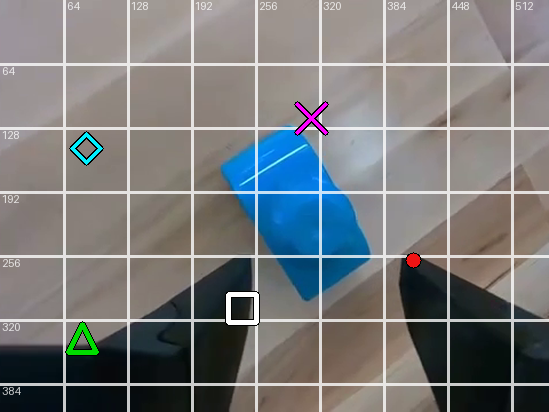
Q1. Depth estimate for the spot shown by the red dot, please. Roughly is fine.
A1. 4 inches

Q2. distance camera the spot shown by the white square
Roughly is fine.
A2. 4 inches

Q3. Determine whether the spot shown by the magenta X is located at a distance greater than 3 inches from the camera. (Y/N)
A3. Y

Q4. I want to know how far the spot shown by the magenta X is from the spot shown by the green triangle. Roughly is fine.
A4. 5 inches

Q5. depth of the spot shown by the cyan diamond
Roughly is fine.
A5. 6 inches

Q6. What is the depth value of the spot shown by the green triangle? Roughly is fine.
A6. 6 inches

